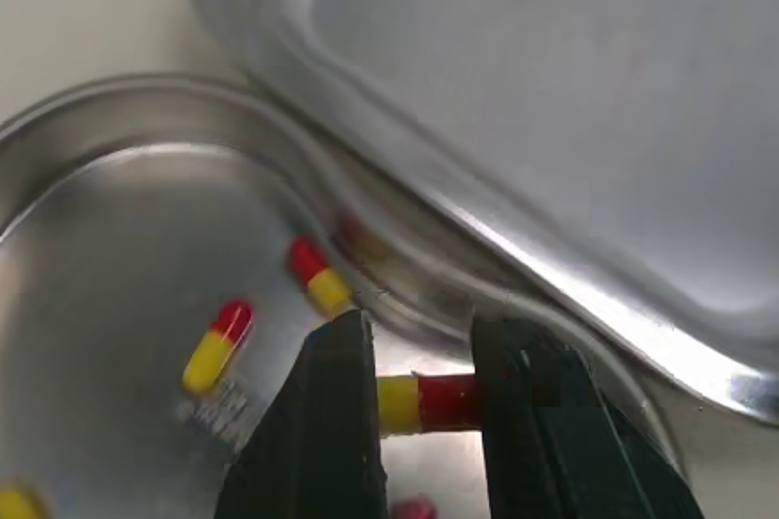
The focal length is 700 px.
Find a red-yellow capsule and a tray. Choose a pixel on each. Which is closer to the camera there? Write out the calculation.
Red-yellow capsule: at (224, 336), depth ≈ 16.5 cm
Tray: at (671, 109), depth ≈ 19.8 cm
Compare the depths: 16.5 < 19.8
Closer: red-yellow capsule
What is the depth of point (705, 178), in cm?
18.9
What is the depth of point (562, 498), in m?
0.06
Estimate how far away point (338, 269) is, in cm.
17.6
